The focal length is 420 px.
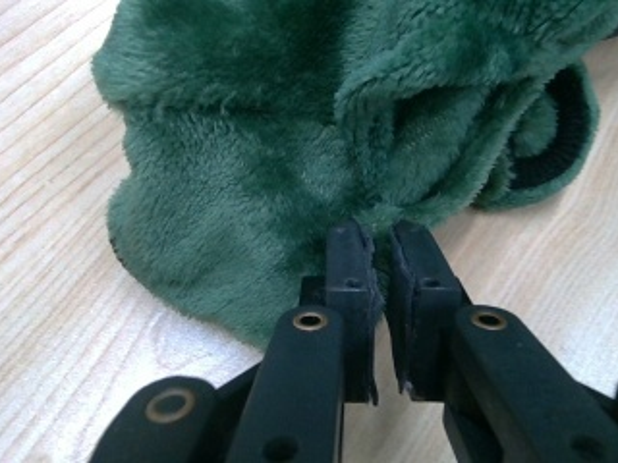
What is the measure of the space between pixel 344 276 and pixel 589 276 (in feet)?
0.33

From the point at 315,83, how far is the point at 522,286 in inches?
3.51

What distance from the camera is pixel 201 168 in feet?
0.38

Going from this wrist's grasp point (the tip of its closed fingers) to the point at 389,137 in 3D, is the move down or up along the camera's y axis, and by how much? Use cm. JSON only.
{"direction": "up", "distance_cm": 3.5}

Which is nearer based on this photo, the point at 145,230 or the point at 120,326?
the point at 145,230

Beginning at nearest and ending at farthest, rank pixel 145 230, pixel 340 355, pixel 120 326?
1. pixel 340 355
2. pixel 145 230
3. pixel 120 326

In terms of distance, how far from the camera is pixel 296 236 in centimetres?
10.3

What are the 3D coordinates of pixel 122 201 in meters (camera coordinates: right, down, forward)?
(-0.041, -0.007, 0.095)

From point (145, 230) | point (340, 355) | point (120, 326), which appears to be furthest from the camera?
point (120, 326)

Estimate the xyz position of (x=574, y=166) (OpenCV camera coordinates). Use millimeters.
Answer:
(88, -22, 134)

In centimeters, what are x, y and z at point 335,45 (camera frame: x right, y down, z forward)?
(0.7, -5.1, 11.5)

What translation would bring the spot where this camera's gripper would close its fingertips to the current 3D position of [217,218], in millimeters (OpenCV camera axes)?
(-41, -11, 5)

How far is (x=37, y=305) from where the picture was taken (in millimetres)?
123

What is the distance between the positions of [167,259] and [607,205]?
0.475ft

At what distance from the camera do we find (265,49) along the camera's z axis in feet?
0.37

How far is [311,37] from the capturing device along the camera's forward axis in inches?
4.46

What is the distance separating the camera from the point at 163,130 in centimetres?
9.4

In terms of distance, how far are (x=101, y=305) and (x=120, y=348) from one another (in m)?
0.01

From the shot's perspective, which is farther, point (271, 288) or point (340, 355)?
point (271, 288)

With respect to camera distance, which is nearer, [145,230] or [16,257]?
[145,230]

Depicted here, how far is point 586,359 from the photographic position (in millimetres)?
122

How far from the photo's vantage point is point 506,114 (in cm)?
11.7

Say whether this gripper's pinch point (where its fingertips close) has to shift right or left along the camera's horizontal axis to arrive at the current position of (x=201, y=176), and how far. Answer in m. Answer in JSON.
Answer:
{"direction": "left", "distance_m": 0.045}

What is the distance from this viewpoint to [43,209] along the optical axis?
0.13m

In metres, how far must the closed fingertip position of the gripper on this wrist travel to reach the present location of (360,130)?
0.04

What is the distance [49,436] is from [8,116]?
0.10 m

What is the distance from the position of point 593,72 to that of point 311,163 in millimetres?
130
